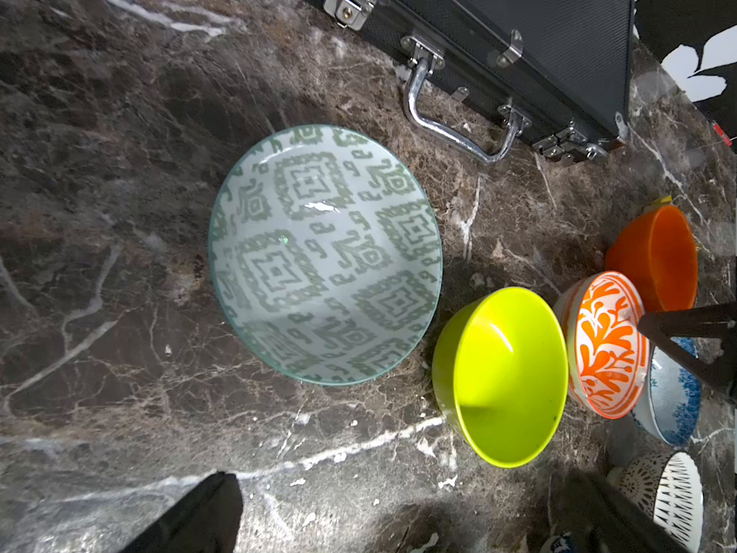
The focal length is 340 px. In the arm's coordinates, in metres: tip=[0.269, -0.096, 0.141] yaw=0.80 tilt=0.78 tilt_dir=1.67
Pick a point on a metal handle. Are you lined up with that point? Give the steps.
Metal handle: at (422, 60)
Spot straight below the gripper: (289, 405)
Gap right in the image ≈ 0.077 m
Gap up in the image ≈ 0.215 m
Image right, in the arm's axes = (cos(yaw), sin(yaw)) = (cos(0.80), sin(0.80)) = (0.697, 0.717)
Image up, in the arm's axes = (-sin(yaw), cos(yaw)) = (-0.717, 0.697)
Move = gap right · image right + gap up · image up = 0.077 · (0.697, 0.717) + 0.215 · (-0.717, 0.697) = (-0.100, 0.205) m
Target = tip + move = (0.269, -0.096) + (-0.100, 0.205) = (0.169, 0.109) m
Length of the move = √((-0.100)² + 0.205²) = 0.228 m
Lined up (within 0.02 m)? 0.228 ≥ 0.02, so no
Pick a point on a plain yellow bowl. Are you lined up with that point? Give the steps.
Plain yellow bowl: at (500, 370)
Spot straight below the gripper: (289, 405)
Gap right in the image ≈ 0.165 m
Gap up in the image ≈ 0.010 m
Image right, in the arm's axes = (cos(yaw), sin(yaw)) = (cos(0.80), sin(0.80)) = (0.697, 0.717)
Image up, in the arm's axes = (-sin(yaw), cos(yaw)) = (-0.717, 0.697)
Move = gap right · image right + gap up · image up = 0.165 · (0.697, 0.717) + 0.010 · (-0.717, 0.697) = (0.108, 0.125) m
Target = tip + move = (0.269, -0.096) + (0.108, 0.125) = (0.377, 0.029) m
Length of the move = √(0.108² + 0.125²) = 0.165 m
Lined up (within 0.02 m)? 0.165 ≥ 0.02, so no
